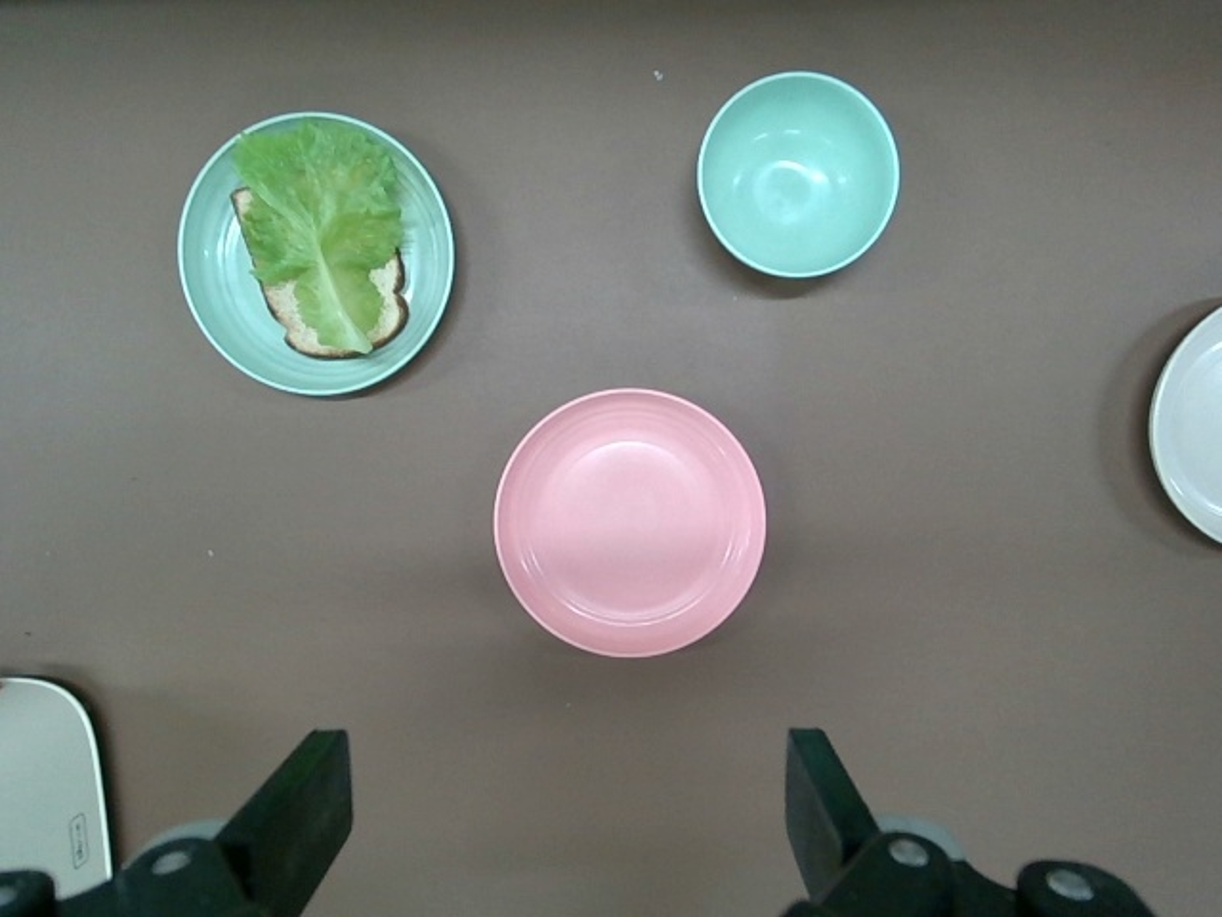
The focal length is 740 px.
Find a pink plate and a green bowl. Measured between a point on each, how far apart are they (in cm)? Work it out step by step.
Pink plate: pixel (631, 497), depth: about 56.0 cm
Green bowl: pixel (799, 161), depth: about 52.9 cm
Offset in the image plane: about 27.0 cm
Depth offset = 56.0 - 52.9 = 3.1 cm
Distance = sqrt(offset in the image plane^2 + depth offset^2) = sqrt(27.0^2 + 3.1^2) = 27.2 cm
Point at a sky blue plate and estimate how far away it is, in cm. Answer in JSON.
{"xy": [226, 304], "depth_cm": 54.0}
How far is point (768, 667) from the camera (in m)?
0.570
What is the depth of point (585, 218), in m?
0.547
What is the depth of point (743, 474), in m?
0.539
